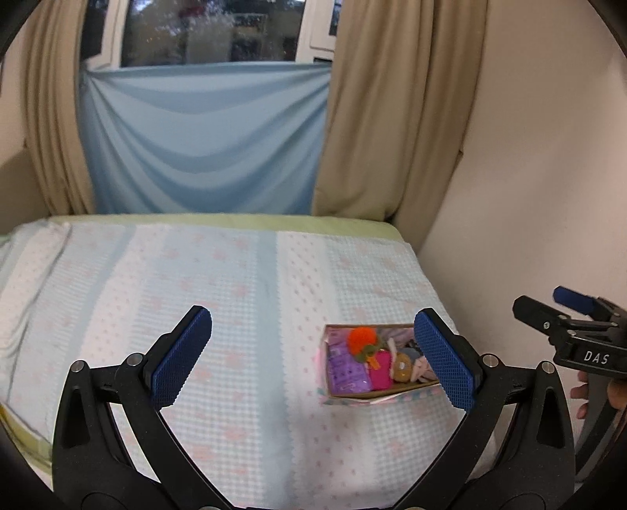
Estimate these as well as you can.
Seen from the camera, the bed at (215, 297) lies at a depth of 0.661 m.
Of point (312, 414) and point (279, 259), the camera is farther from point (279, 259).
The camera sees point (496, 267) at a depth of 0.644 m.
